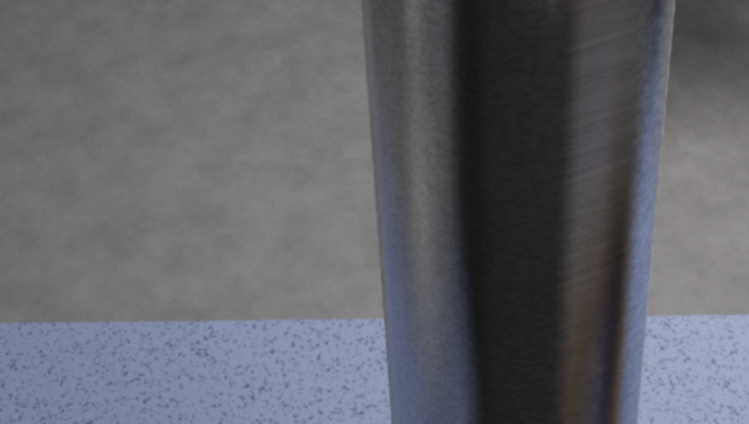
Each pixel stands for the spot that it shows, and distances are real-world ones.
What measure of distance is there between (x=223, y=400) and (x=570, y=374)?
1.885ft

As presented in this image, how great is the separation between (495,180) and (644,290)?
60mm

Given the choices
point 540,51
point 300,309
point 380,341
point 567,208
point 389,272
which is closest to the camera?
point 540,51

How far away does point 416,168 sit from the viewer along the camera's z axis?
0.284m

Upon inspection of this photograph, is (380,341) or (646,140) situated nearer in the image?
(646,140)

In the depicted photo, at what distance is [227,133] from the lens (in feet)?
7.146

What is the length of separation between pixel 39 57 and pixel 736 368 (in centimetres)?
169.6

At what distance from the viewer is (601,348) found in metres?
0.310

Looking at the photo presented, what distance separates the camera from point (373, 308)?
1902 millimetres

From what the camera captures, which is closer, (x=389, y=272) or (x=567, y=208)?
(x=567, y=208)

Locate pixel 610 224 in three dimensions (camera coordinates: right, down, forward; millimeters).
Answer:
(51, 3, 288)

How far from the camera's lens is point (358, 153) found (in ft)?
7.043

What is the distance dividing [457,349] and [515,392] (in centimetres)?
1.8

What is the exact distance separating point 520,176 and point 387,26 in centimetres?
4.1

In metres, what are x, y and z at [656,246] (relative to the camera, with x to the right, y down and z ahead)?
(0.423, 0.051, 2.001)

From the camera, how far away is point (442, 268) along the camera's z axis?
0.296 metres

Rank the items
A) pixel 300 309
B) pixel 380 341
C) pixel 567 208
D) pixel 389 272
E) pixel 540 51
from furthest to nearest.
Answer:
pixel 300 309 > pixel 380 341 > pixel 389 272 > pixel 567 208 > pixel 540 51

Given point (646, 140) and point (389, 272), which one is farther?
point (389, 272)

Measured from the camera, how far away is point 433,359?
1.035 feet

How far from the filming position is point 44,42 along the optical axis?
2.352m

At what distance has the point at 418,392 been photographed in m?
0.329

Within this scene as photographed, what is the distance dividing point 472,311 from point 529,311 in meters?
0.013

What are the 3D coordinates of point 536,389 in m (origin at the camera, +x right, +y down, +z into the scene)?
(0.038, 0.041, 0.311)
